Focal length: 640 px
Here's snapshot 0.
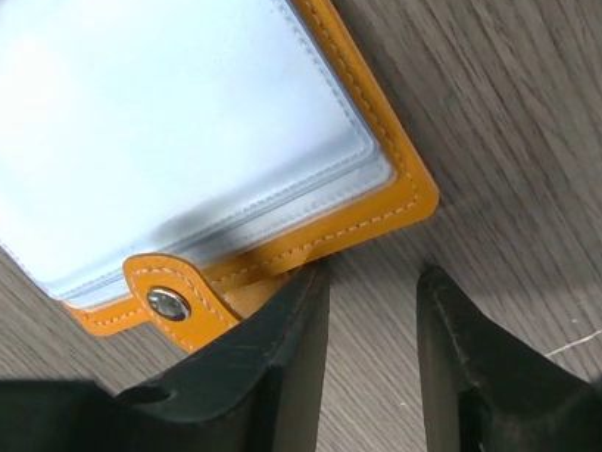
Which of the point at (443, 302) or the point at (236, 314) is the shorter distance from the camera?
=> The point at (443, 302)
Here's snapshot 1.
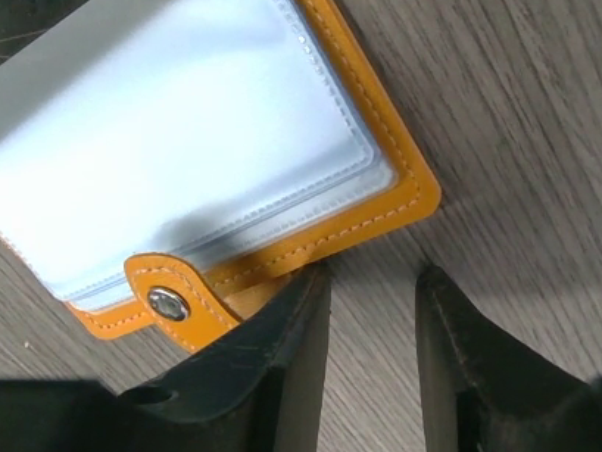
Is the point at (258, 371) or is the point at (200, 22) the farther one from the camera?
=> The point at (200, 22)
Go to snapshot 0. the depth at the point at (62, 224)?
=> 5.8 in
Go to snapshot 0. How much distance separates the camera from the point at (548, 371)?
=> 3.2 in
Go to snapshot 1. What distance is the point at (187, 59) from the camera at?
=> 4.7 in
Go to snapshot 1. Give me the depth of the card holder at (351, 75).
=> 4.6 in
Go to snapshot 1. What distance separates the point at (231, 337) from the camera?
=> 3.9 in
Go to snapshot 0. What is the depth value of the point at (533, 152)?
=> 4.9 in
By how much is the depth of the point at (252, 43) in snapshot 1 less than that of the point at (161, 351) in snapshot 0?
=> 2.6 in
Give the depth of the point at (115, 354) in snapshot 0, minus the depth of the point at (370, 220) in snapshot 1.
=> 2.1 in
